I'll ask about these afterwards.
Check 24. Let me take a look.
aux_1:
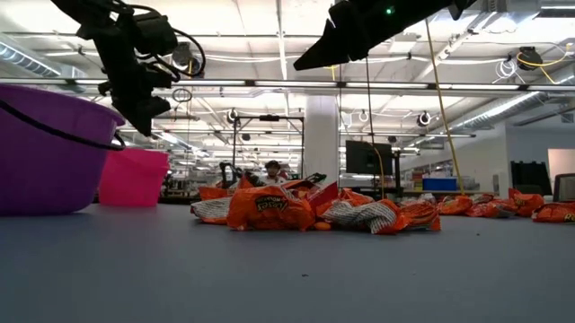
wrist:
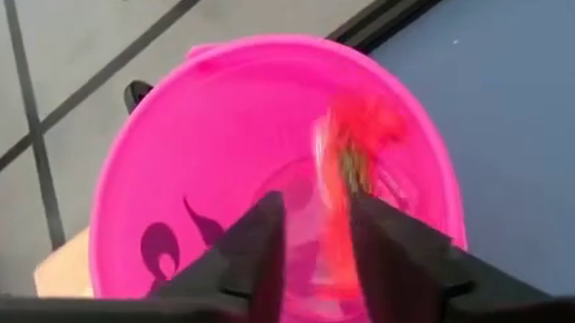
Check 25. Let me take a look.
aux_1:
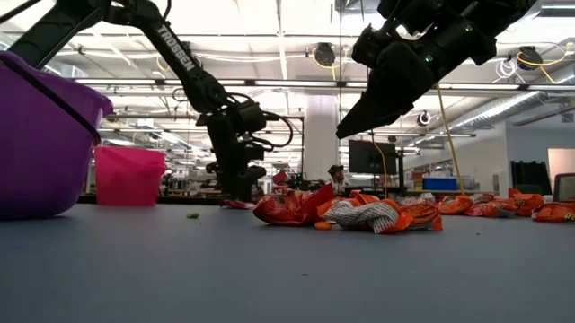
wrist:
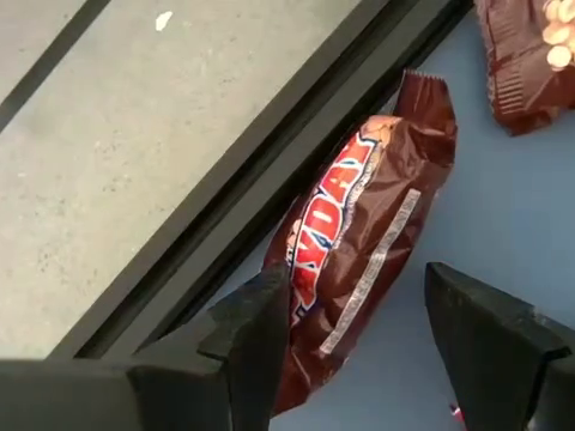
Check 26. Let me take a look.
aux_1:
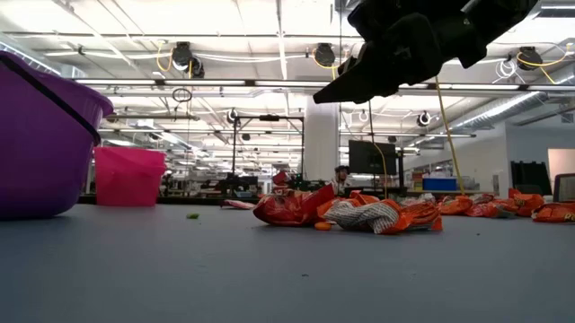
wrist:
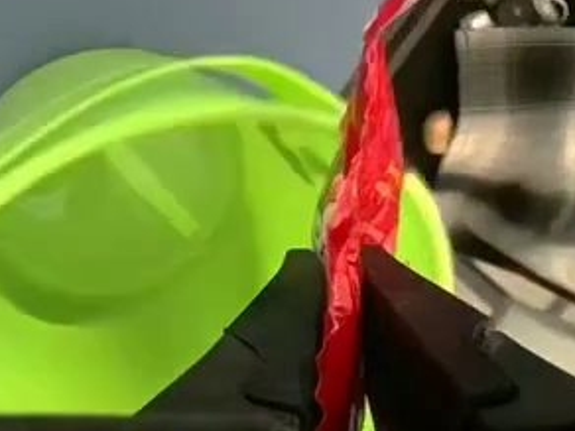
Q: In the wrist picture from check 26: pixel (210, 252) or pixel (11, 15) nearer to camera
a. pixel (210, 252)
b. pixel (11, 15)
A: b. pixel (11, 15)
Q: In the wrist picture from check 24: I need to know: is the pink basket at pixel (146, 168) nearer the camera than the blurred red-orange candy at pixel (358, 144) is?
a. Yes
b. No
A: b. No
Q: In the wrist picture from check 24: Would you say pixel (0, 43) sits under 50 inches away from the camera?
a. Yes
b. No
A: b. No
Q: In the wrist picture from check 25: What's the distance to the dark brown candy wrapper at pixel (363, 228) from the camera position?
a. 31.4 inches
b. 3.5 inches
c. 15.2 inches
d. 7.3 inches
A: b. 3.5 inches
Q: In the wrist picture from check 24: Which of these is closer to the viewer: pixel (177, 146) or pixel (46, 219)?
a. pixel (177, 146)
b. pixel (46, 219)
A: a. pixel (177, 146)
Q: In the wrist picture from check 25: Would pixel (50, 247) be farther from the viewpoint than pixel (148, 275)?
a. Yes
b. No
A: a. Yes
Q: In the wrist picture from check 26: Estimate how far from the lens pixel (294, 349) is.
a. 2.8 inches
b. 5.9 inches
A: a. 2.8 inches
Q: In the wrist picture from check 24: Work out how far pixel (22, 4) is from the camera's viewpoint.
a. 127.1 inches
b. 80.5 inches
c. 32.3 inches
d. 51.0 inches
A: b. 80.5 inches
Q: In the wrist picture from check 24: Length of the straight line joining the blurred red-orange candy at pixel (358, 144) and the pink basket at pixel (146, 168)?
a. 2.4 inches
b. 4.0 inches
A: b. 4.0 inches
